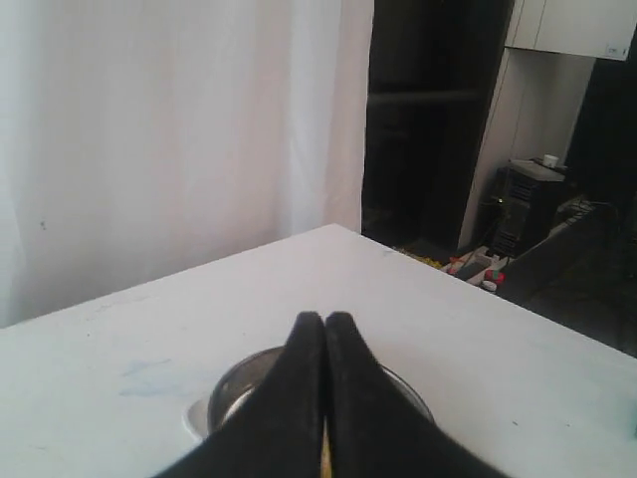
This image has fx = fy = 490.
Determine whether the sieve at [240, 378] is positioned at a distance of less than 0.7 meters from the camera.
yes
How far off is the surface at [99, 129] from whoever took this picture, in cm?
Its depth is about 65.4 centimeters.
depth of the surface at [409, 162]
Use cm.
Roughly 239.9 centimeters.
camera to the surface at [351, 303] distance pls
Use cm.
Depth: 73.3 centimeters.
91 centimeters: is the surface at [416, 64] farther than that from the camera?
yes
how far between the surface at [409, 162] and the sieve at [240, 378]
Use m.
I get 2.022 meters.
